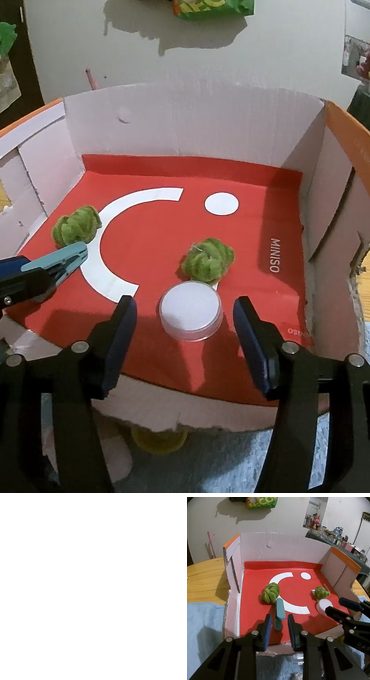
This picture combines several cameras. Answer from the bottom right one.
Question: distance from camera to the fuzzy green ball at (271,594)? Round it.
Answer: Roughly 15 cm.

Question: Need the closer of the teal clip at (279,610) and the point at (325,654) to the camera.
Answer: The point at (325,654).

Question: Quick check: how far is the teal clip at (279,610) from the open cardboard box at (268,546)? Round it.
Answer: Roughly 17 cm.

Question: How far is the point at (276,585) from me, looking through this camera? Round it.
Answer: Roughly 17 cm.

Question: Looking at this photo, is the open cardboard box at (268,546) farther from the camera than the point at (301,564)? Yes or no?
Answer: No.

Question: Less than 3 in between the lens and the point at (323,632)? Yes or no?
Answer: No.

